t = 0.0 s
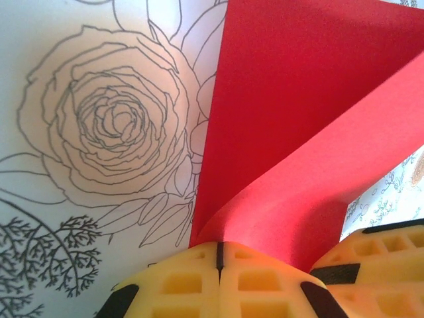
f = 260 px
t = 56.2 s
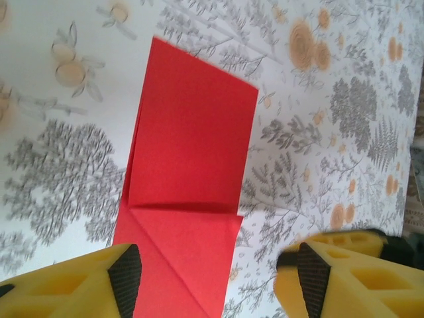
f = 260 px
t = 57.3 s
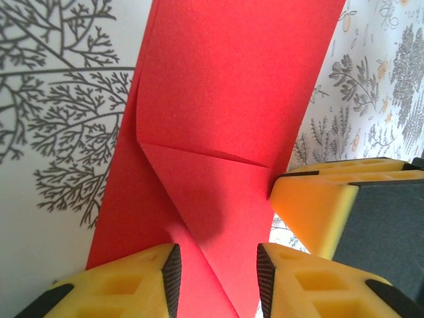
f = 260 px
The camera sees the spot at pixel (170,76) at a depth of 3 in.
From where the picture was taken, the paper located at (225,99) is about 4 in away.
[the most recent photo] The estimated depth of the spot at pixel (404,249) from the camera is 4 in.
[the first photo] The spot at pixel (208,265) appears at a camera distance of 3 in.
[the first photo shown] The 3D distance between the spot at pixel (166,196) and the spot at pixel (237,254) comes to 1 in.
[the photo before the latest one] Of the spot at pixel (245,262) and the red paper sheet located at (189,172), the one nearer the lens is the red paper sheet located at (189,172).
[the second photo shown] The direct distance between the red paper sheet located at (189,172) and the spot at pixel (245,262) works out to 4 in.
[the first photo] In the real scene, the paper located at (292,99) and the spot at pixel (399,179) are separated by 7 in, point to point.
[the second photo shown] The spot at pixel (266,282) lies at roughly 10 in from the camera.
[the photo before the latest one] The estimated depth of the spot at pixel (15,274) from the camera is 5 in.
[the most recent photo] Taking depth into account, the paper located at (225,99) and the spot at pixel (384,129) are 10 in apart.
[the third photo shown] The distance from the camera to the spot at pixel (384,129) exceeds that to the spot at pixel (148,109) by 8 in.
